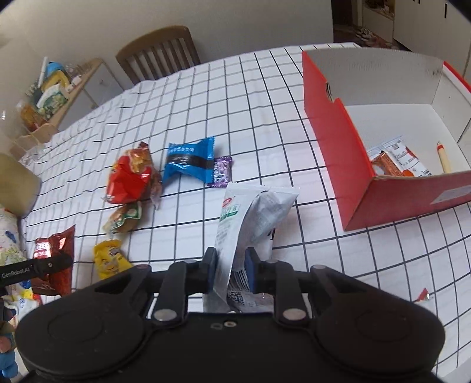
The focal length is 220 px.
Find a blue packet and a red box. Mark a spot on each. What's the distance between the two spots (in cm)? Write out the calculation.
Blue packet: at (193, 160), depth ≈ 27.3 cm
Red box: at (365, 97), depth ≈ 26.8 cm
Difference across the image ≈ 27.9 cm
Depth difference = 27.3 − 26.8 = 0.5 cm
Total distance = √(difference across the image² + depth difference²) = √(27.9² + 0.5²) = 27.9 cm
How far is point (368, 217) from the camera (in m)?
0.182
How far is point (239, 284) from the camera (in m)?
0.128
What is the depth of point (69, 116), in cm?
63.3
